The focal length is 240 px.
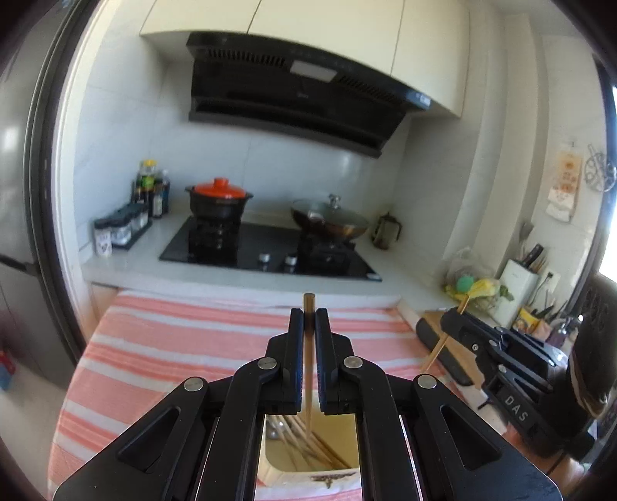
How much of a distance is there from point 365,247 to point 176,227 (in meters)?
0.868

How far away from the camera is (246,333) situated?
0.527 meters

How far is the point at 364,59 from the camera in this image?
573 millimetres

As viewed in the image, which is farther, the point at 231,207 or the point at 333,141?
the point at 333,141

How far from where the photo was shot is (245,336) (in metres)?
0.518

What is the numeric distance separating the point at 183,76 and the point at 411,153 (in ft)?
3.876

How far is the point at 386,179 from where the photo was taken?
1.184 metres

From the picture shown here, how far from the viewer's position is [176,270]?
0.592 metres

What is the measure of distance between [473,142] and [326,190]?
729 millimetres

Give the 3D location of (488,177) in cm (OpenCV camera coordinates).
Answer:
(76.3, -32.6, 74.4)

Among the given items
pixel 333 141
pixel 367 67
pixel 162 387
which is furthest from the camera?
pixel 333 141

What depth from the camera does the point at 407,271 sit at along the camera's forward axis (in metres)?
0.982

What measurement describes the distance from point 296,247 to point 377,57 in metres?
0.788

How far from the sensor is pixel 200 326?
1.648ft

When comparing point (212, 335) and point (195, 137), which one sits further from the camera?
point (195, 137)

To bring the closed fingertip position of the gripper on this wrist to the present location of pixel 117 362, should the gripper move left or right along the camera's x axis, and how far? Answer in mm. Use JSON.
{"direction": "left", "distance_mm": 376}

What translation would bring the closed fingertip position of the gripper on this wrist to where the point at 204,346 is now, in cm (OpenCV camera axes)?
(-21.8, 16.2, 32.4)

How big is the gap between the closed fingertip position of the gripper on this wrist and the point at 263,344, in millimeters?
426

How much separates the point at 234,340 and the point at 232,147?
2.748ft

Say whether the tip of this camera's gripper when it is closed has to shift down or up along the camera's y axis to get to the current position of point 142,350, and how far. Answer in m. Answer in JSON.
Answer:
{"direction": "down", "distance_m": 0.163}

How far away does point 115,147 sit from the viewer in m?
0.550

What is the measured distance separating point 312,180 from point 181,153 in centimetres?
63.8

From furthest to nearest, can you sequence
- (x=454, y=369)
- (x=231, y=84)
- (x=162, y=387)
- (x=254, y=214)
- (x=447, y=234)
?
(x=254, y=214)
(x=447, y=234)
(x=231, y=84)
(x=454, y=369)
(x=162, y=387)

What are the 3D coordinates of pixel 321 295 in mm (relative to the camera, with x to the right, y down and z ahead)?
(43, 114, 670)

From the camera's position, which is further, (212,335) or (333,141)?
(333,141)

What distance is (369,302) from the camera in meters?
0.729

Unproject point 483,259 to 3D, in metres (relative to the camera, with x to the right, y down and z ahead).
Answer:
(0.756, 0.020, 0.813)
